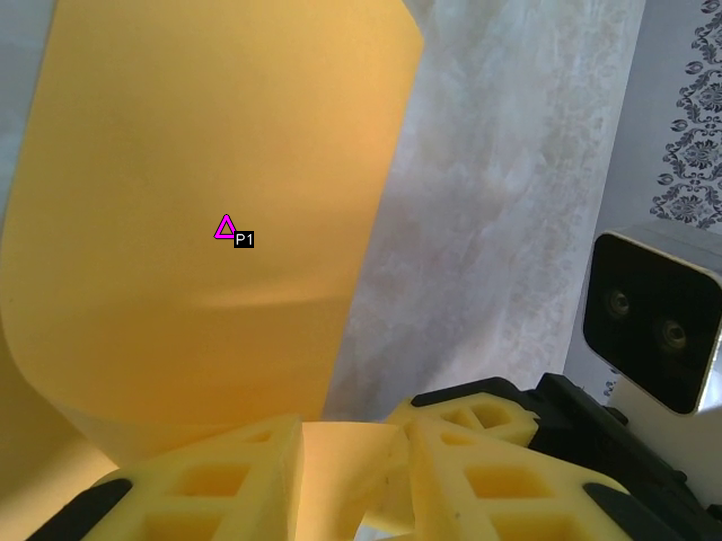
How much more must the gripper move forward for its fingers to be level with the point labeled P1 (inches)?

1.2 inches

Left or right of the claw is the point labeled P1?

Left

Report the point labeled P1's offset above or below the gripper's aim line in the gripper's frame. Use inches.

1.4 inches up

